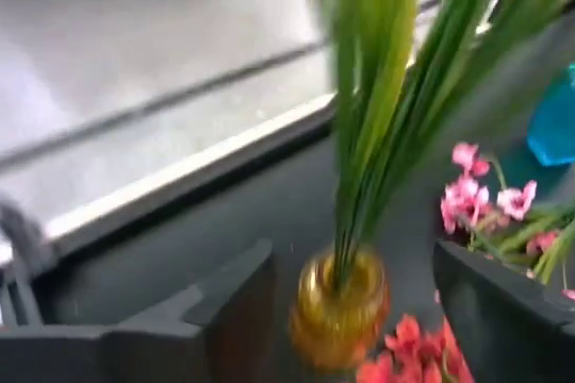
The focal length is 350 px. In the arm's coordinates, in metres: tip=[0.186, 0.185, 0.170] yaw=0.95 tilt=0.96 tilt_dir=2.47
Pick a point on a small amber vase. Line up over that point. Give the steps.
Small amber vase: at (339, 309)
Where the gripper would land: (331, 327)
Error right in the picture ≈ 0.003 m
Error up in the picture ≈ 0.007 m
Picture right, in the arm's axes = (cos(yaw), sin(yaw)) = (cos(0.95), sin(0.95)) = (0.582, 0.813)
Picture up, in the arm's axes = (-sin(yaw), cos(yaw)) = (-0.813, 0.582)
Move = error right × picture right + error up × picture up = 0.003 × (0.582, 0.813) + 0.007 × (-0.813, 0.582) = (-0.004, 0.007) m
Target = tip + move = (0.186, 0.185) + (-0.004, 0.007) = (0.182, 0.192) m
Length of the move = √((-0.004)² + 0.007²) = 0.008 m
Lined up before moving (within 0.02 m)? 0.008 < 0.02, so yes
